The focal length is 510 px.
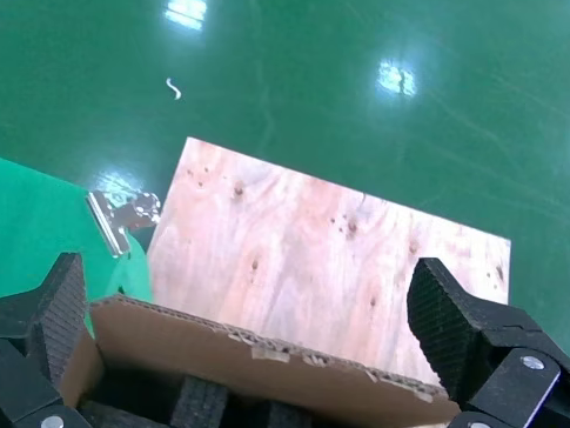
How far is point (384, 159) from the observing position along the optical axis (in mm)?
651

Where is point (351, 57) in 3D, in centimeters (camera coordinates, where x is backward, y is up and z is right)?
(-68.5, 20.0, 8.3)

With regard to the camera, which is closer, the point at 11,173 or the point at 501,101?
the point at 11,173

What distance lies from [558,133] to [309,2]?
36.8 centimetres

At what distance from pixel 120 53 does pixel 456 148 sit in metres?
0.433

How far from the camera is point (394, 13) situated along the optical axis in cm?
73.2

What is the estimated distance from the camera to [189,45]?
2.103ft

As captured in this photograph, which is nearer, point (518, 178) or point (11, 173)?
point (11, 173)

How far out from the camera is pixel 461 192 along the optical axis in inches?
25.50

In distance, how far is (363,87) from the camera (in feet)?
2.228

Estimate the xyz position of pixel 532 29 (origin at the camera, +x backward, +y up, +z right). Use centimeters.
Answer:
(-78.6, 25.8, 34.6)

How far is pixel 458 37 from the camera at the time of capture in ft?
2.444

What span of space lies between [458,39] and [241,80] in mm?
314

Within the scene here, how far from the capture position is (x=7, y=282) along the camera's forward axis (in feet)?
1.542

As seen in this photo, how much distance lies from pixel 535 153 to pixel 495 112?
0.072 meters

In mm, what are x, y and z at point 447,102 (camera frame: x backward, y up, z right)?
(-703, 142, 206)

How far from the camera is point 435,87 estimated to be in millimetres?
703

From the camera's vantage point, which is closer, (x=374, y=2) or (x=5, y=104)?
(x=5, y=104)

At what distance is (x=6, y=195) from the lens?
1.641 ft

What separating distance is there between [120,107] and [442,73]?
1.374 feet

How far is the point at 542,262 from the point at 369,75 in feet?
1.014
